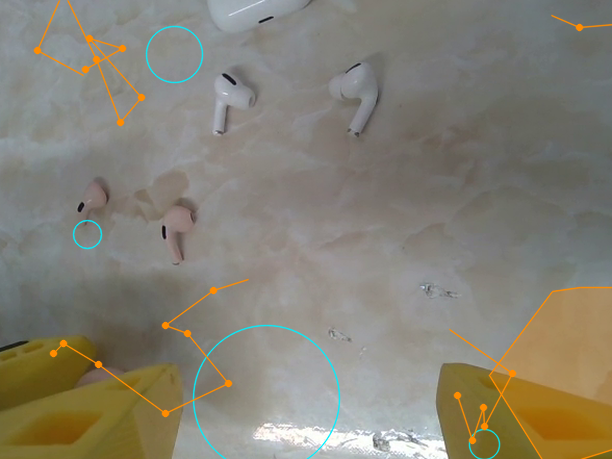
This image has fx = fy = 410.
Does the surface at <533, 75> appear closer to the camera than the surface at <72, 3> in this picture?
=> Yes.
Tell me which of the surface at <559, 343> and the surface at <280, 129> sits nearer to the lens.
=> The surface at <559, 343>.
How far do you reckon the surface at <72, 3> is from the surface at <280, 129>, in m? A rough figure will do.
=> Approximately 0.18 meters.
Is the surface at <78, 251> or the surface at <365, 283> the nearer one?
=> The surface at <365, 283>.
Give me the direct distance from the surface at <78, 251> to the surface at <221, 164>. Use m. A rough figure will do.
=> Approximately 0.12 meters.
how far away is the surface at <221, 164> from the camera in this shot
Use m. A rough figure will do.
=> Approximately 0.23 meters.
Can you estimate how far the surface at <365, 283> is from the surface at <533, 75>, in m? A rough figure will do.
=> Approximately 0.12 meters.
